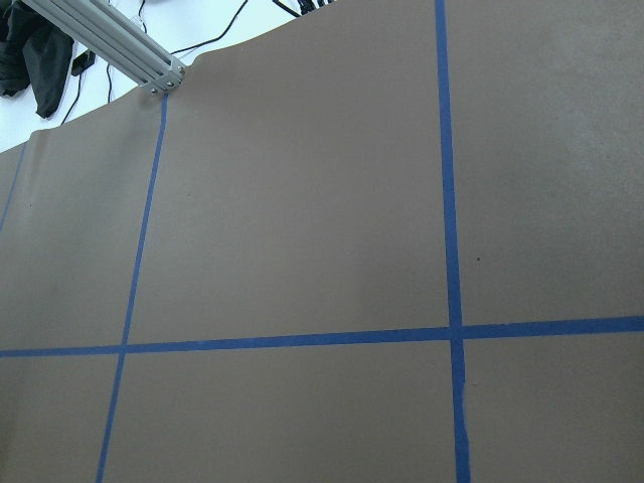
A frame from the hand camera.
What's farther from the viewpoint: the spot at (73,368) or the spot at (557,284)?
the spot at (73,368)
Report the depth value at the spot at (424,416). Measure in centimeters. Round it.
35 centimeters
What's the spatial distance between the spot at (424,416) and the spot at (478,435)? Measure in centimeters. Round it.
4 centimeters
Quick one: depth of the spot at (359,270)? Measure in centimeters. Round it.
42 centimeters
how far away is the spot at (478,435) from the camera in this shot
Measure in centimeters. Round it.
33 centimeters
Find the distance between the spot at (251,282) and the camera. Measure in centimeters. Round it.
48 centimeters
